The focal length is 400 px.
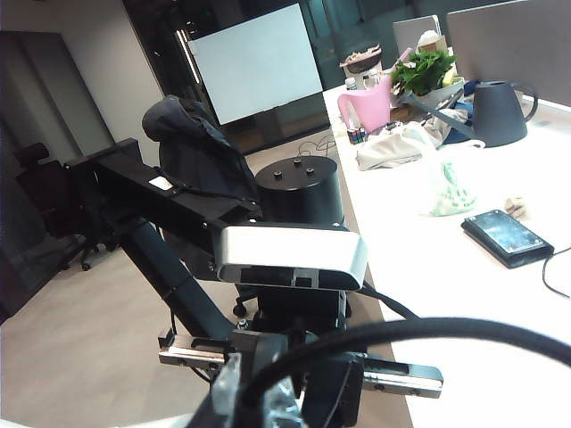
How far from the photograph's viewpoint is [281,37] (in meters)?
4.298

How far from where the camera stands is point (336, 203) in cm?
29.7

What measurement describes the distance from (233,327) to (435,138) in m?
1.068

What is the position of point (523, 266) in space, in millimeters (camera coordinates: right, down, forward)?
(387, 89, 679)

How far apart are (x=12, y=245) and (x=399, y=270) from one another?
360.4 cm

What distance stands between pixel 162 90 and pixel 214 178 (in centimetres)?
381.8

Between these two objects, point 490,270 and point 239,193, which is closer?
point 490,270

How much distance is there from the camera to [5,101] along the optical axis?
368.2 cm

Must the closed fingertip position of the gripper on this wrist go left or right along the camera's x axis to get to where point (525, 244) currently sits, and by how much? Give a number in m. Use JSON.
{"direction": "right", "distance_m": 0.407}

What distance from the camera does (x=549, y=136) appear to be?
1.116 m

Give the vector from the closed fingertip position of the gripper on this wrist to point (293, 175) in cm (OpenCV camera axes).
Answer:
(1.1, -6.4, 19.8)

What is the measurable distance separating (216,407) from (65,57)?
5608 millimetres

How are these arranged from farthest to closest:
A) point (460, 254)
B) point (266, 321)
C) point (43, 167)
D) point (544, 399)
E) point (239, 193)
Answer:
point (43, 167) → point (239, 193) → point (460, 254) → point (544, 399) → point (266, 321)

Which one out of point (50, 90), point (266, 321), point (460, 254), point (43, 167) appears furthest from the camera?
point (50, 90)

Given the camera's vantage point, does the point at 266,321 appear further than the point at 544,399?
No

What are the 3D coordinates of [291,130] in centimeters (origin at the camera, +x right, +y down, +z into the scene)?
(0.7, -100.2, 494.4)

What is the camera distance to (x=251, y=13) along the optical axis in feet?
14.541

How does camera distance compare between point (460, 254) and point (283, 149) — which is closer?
point (460, 254)

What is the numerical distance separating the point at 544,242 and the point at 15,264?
12.446 feet

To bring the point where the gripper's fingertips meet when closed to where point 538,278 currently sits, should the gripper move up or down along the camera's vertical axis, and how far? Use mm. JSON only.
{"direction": "down", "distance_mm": 67}

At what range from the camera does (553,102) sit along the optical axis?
1.295 metres

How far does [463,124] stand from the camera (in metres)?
1.243

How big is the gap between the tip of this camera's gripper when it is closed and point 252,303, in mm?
2180

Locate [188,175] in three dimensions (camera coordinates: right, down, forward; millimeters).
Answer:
(-395, -145, 1571)

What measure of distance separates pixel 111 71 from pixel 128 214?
4998 mm

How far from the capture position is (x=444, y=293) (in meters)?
0.681

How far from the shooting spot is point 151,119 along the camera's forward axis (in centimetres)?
153.8
